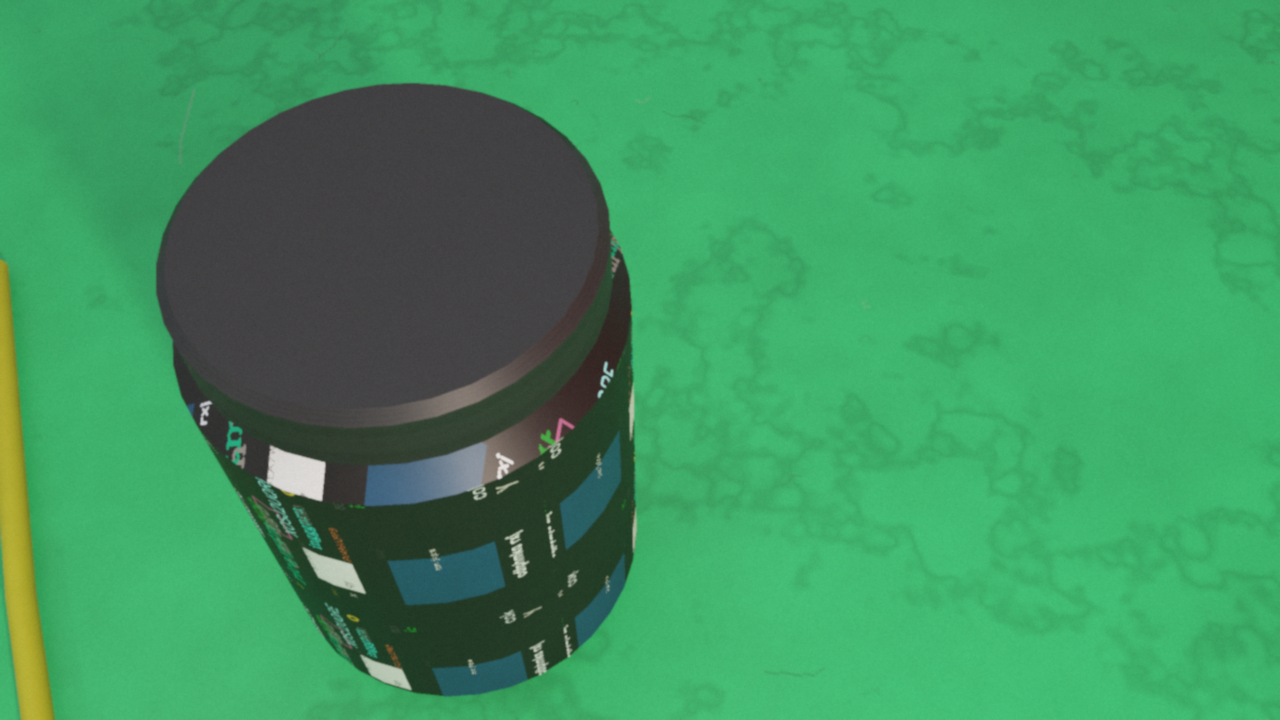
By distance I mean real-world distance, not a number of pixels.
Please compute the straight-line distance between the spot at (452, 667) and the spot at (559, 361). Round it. 0.09 meters or so.
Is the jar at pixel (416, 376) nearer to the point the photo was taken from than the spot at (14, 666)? yes
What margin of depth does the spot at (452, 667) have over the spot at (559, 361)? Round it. 0.06 meters farther.
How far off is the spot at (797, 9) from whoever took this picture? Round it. It's roughly 0.40 meters from the lens.
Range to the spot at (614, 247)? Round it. About 0.21 meters.
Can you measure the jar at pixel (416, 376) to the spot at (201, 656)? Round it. Somewhere around 0.13 meters.
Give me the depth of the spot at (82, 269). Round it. The depth is 0.34 meters.
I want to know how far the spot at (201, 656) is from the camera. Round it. Approximately 0.27 meters.
